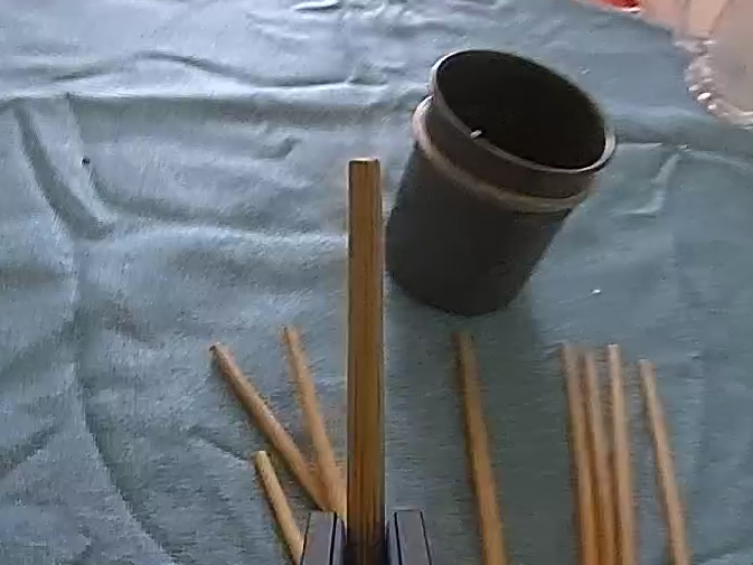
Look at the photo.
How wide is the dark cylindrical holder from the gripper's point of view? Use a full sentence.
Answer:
The dark cylindrical holder measures 0.068 m across.
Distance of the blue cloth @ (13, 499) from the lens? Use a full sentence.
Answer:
In this image, the depth of the blue cloth @ (13, 499) is roughly 0.236 m.
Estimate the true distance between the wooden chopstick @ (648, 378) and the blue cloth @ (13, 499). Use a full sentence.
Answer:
As the crow flies, the wooden chopstick @ (648, 378) to the blue cloth @ (13, 499) is 0.302 m.
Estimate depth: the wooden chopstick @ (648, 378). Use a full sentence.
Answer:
Measured from the camera, the wooden chopstick @ (648, 378) is 0.336 m away.
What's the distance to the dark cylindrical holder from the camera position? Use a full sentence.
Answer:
From the viewpoint of this photo, the dark cylindrical holder is 0.253 m away.
